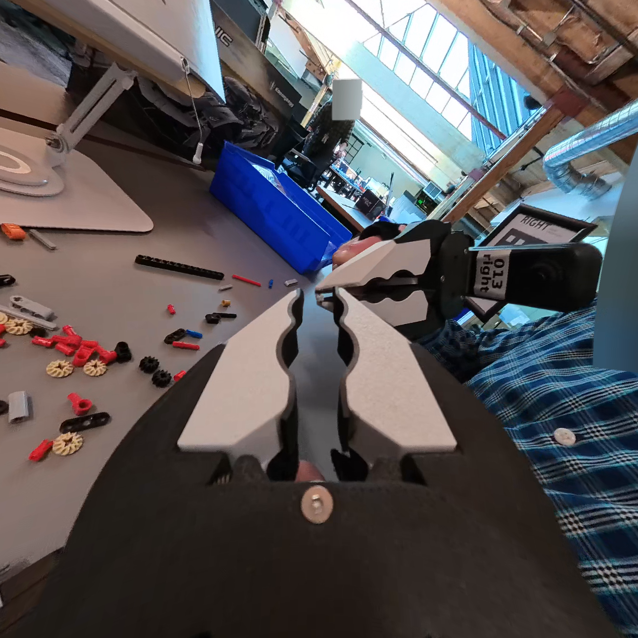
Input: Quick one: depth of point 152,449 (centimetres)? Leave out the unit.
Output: 6.2
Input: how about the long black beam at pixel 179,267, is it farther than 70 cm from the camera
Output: nope
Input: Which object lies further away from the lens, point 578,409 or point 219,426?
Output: point 578,409
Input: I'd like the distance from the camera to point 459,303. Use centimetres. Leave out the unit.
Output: 23.6
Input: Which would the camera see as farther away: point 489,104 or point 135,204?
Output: point 489,104
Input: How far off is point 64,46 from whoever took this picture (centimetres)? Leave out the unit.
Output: 267.0
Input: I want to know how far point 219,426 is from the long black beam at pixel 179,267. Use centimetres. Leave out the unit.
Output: 30.2
